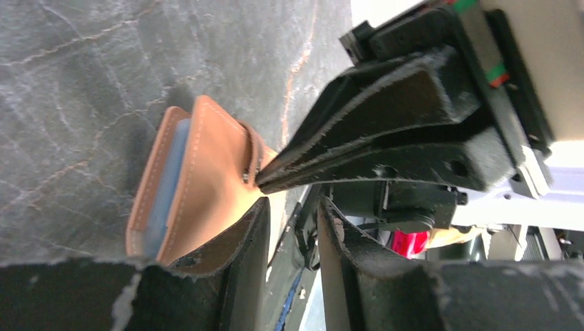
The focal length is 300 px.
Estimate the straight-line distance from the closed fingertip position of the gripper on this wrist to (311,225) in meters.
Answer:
0.174

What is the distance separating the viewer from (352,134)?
12.8cm

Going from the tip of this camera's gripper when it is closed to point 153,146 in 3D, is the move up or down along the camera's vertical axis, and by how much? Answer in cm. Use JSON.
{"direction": "up", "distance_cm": 2.8}

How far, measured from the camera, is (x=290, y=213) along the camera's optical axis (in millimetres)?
289

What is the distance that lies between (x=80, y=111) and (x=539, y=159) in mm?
163

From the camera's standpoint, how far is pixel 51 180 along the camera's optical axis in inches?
3.79

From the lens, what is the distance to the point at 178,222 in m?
0.118

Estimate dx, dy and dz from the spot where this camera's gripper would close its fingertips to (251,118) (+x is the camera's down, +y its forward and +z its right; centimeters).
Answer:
(-5.2, 6.1, -3.0)

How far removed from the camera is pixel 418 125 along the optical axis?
0.103 m

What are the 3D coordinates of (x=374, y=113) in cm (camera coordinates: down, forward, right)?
(-2.0, 11.4, 3.0)

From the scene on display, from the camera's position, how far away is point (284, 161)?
0.531 feet

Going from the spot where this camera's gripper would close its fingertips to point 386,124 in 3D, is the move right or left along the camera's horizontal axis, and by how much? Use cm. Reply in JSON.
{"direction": "right", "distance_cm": 3.6}

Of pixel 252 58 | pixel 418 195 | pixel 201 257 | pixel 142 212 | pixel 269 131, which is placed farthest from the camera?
pixel 418 195

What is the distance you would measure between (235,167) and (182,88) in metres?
0.047

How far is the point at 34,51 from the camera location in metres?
0.090

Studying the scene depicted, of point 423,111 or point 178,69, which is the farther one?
point 178,69

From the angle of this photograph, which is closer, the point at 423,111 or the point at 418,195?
the point at 423,111

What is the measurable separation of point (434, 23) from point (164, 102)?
0.115 metres

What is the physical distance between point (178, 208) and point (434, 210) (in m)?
0.259

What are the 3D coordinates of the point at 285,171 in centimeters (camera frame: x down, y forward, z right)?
(0.3, 15.7, -0.6)

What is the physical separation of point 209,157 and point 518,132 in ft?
0.389

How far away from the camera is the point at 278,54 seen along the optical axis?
0.244 m

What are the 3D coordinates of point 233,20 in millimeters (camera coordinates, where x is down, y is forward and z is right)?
(-91, 184, -40)

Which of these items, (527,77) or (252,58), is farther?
(252,58)

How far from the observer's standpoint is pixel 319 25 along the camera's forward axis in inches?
13.27

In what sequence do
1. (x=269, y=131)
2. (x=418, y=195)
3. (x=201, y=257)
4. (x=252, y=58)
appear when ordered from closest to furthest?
(x=201, y=257) < (x=252, y=58) < (x=269, y=131) < (x=418, y=195)
